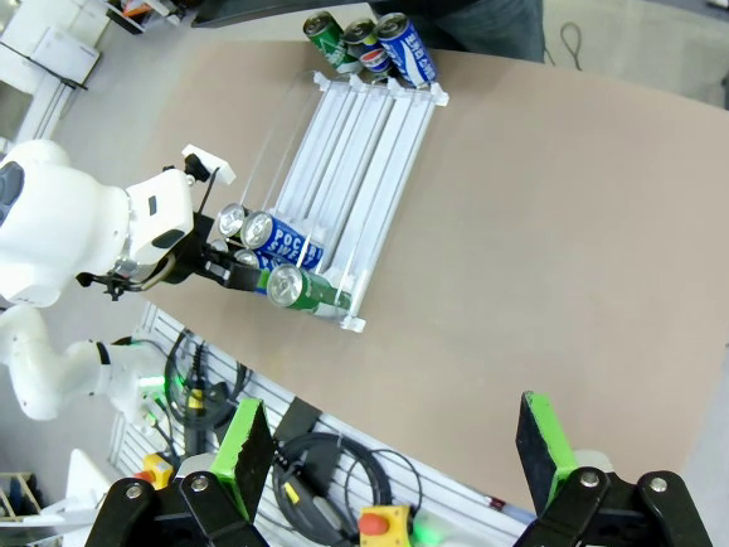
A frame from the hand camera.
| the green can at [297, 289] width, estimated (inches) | 1.8 |
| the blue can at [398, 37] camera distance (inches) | 23.4 |
